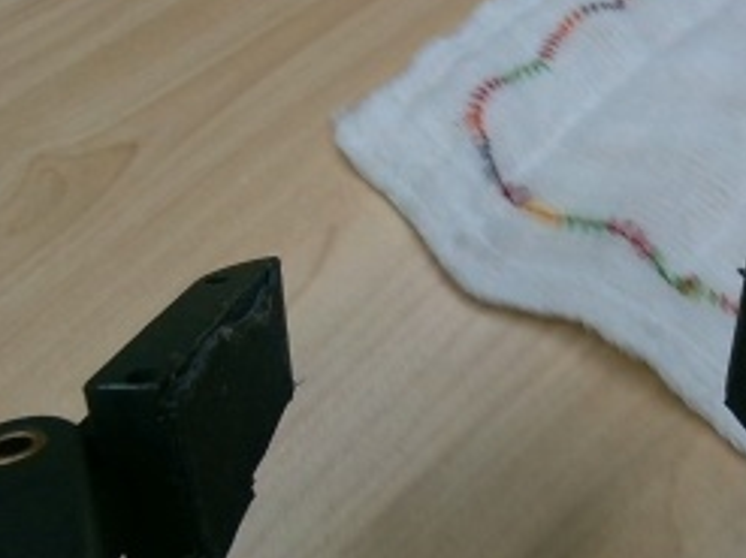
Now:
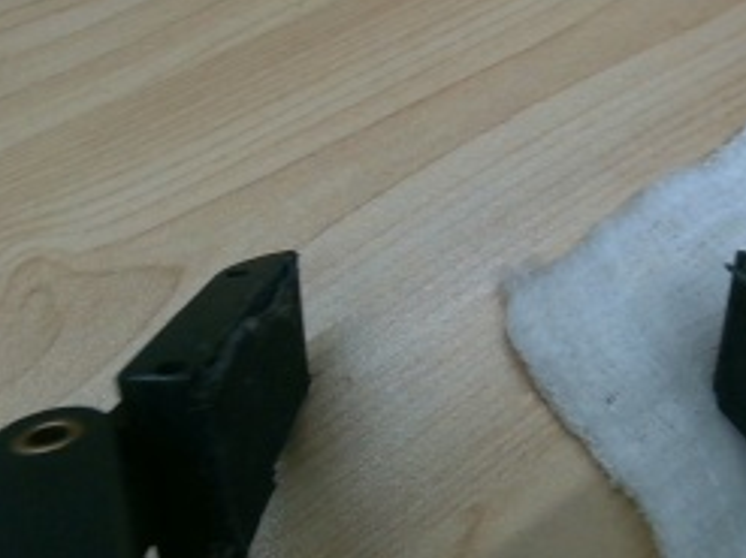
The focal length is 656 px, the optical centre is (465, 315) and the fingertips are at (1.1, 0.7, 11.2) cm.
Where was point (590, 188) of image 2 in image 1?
[382, 60]
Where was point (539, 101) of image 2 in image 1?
[345, 19]
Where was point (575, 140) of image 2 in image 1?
[369, 36]
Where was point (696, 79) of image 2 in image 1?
out of view
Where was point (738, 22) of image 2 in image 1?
out of view
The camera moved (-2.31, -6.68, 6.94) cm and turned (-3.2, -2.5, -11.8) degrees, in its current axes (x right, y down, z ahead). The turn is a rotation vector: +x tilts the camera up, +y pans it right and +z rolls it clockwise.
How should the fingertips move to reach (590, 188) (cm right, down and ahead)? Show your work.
Same point in image 1: (382, 60)
Lens distortion: small
Corrected for the turn = (382, 60) rotated by (3.2, 2.5, 11.8) degrees = (468, 9)
Disparity in y = 9 - 188 = -179 px
Pixels from centre = 9 - 315 = -306 px
Depth = (focal length * move down - pixels from centre * move ahead) / disparity = (656 * (-6.68) - (-306) * 6.94) / (-179) = (-4382.08 - (-2123.64)) / (-179) = -2258.44 / (-179) = 12.6 cm
Right of the camera = (x - centre x) * depth / focal length = (590 - 465) * 12.6 / 656 = 2.4 cm
Down from the camera = (y - centre y) * depth / focal length = (188 - 315) * 12.6 / 656 = -2.4 cm
From the fingertips = (right, down, depth) - fingertips = (2.4, -2.4, 12.6) - (1.1, 0.7, 11.2) = (1.3, -3.1, 1.4) cm
Would the fingertips close on that exact spot? no
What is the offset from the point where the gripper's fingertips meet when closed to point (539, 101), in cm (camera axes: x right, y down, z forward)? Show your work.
Same point in image 1: (345, 19)
Lens distortion: small
Corrected for the turn = (345, 19) rotated by (3.2, 2.5, 11.8) degrees = (439, -40)
Disparity in y = -40 - 101 = -141 px
Pixels from centre = -40 - 315 = -355 px
Depth = (focal length * move down - pixels from centre * move ahead) / disparity = (656 * (-6.68) - (-355) * 6.94) / (-141) = (-4382.08 - (-2463.7)) / (-141) = -1918.38 / (-141) = 13.6 cm
Right of the camera = (x - centre x) * depth / focal length = (539 - 465) * 13.6 / 656 = 1.5 cm
Down from the camera = (y - centre y) * depth / focal length = (101 - 315) * 13.6 / 656 = -4.4 cm
From the fingertips = (right, down, depth) - fingertips = (1.5, -4.4, 13.6) - (1.1, 0.7, 11.2) = (0.4, -5.1, 2.4) cm
Would the fingertips close on that exact spot? no
